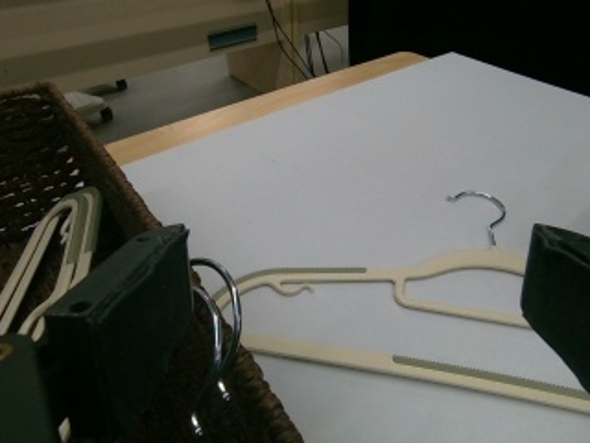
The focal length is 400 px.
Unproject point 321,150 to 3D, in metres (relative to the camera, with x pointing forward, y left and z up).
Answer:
(0.448, -0.030, 0.080)

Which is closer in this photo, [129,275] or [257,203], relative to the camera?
[129,275]

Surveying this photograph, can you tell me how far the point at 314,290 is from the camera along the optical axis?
29.8 cm

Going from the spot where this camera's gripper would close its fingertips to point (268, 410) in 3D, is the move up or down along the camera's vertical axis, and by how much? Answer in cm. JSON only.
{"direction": "down", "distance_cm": 4.6}

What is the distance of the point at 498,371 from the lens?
0.799 feet

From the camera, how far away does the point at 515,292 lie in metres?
0.289

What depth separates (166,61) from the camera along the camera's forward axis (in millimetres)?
1467

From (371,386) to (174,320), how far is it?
185 mm

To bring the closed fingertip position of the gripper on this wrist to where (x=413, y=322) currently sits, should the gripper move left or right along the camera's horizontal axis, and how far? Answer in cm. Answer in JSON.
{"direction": "right", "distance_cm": 6.7}

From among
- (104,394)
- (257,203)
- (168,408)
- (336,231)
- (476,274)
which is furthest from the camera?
(257,203)

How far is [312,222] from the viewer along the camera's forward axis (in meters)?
0.357

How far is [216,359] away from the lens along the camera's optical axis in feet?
0.410

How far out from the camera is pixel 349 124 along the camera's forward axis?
0.491 m

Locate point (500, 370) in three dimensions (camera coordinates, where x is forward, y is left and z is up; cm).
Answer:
(24.4, -12.9, -9.4)

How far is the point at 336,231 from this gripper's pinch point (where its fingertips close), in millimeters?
234

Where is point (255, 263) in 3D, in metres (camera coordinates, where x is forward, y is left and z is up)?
(0.322, 0.031, -0.033)

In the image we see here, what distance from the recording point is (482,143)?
452 millimetres

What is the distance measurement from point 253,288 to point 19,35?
1.304 meters

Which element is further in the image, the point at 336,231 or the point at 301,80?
the point at 301,80

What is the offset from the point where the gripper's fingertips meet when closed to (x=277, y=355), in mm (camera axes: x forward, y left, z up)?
(146, 27, -79)

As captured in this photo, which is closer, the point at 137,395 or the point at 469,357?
the point at 137,395

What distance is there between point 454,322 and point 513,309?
0.153 ft

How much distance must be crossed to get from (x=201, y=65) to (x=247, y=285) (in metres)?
2.317

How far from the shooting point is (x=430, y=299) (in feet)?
0.945

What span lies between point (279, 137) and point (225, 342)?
1.205 feet

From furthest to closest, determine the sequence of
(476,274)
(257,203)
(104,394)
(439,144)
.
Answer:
(439,144) → (257,203) → (476,274) → (104,394)

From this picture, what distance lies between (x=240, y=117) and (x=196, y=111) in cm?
144.8
